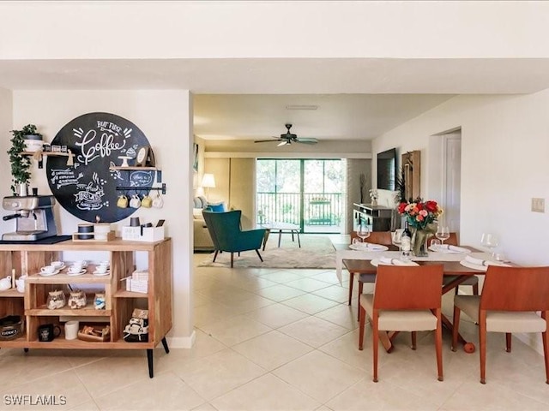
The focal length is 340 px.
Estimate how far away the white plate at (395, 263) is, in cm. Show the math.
Edge pixels: (370, 262), (415, 262)
Real span ≈ 34.4 cm
Span in pixels = 415 - 370 = 45 px
Depth = focal length * real span / span in pixels = 340 * 34.4 / 45 = 259.9 cm
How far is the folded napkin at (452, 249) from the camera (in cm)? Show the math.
Edge pixels: (435, 248), (471, 250)
Real span ≈ 32.0 cm
Span in pixels = sqrt((471 - 435)^2 + (250 - 248)^2) = 36 px
Depth = focal length * real span / span in pixels = 340 * 32.0 / 36 = 302.2 cm
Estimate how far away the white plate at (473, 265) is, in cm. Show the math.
Edge pixels: (459, 262), (486, 269)
Real span ≈ 20.9 cm
Span in pixels = sqrt((486 - 459)^2 + (269 - 262)^2) = 28 px
Depth = focal length * real span / span in pixels = 340 * 20.9 / 28 = 253.8 cm
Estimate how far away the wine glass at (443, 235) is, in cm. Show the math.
Edge pixels: (442, 224), (442, 244)
Real span ≈ 17.8 cm
Span in pixels = 244 - 224 = 20 px
Depth = focal length * real span / span in pixels = 340 * 17.8 / 20 = 302.6 cm
